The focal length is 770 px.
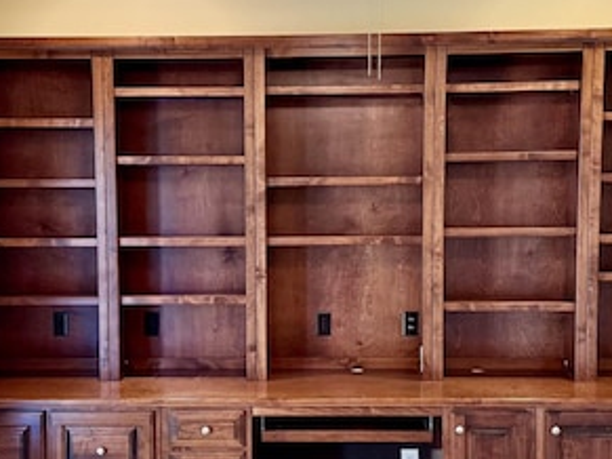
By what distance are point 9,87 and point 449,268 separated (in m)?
2.23

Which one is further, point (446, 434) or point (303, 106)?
point (303, 106)

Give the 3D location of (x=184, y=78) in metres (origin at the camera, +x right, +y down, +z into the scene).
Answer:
(-0.57, -0.70, 3.60)

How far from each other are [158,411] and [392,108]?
1.74 m

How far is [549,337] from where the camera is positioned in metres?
3.61

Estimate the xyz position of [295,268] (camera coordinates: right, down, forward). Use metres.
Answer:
(-0.05, 0.19, 3.65)

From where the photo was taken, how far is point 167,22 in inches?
141

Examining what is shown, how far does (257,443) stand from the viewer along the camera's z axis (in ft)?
10.6

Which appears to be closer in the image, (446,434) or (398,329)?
(446,434)

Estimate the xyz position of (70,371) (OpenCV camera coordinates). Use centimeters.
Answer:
(-111, 67, 357)

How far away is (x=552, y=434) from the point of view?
306 centimetres

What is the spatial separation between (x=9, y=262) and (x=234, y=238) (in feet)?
3.69

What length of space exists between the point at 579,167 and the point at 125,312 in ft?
7.06

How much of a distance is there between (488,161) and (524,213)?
354mm

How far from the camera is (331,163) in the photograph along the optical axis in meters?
3.64

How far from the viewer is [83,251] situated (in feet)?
11.9

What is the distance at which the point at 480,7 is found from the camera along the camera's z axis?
11.6 feet

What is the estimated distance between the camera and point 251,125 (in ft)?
11.0

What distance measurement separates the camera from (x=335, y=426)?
3166 mm

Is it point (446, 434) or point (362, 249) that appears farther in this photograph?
point (362, 249)

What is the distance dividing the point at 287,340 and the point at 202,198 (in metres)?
0.78
